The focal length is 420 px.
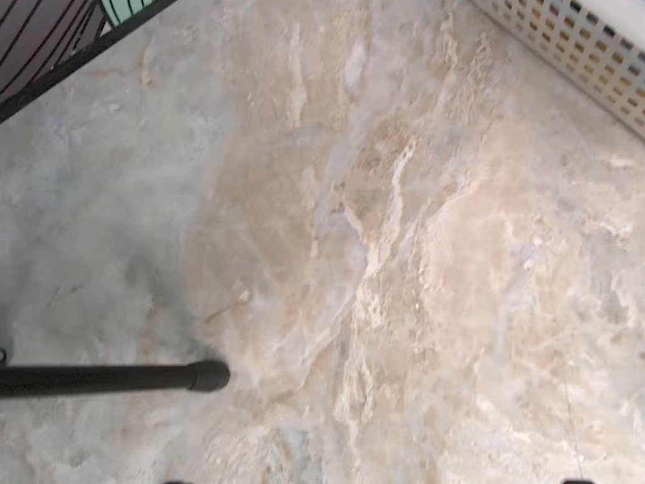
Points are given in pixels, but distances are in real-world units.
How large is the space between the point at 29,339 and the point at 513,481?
32.9 centimetres

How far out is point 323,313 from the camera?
0.275 m

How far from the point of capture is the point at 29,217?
33.8 cm

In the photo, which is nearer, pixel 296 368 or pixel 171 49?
pixel 296 368

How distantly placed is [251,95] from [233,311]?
0.494 ft

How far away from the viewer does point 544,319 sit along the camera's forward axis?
244 millimetres

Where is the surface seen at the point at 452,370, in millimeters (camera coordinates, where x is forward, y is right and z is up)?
(249, 82, -75)

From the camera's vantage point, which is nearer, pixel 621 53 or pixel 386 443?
pixel 621 53

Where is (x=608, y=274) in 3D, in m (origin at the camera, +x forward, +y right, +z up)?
(0.241, 0.181, -0.019)

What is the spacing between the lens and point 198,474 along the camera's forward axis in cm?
26.7

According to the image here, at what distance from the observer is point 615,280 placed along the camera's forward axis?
23.9 centimetres

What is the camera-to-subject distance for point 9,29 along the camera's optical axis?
0.339 m

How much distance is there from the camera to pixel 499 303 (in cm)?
25.2

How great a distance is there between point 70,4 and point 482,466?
0.416m

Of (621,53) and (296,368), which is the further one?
(296,368)

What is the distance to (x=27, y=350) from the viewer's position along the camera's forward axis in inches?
12.28

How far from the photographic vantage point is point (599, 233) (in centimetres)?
24.8

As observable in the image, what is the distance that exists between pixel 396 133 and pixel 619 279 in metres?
0.172

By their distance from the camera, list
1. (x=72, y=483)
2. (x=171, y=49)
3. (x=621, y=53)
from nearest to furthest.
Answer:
(x=621, y=53)
(x=72, y=483)
(x=171, y=49)

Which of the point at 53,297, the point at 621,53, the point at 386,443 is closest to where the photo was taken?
the point at 621,53

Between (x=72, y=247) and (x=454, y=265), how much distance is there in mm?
269

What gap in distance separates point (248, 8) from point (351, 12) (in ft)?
0.272

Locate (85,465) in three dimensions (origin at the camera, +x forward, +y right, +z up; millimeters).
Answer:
(284, -148, -134)
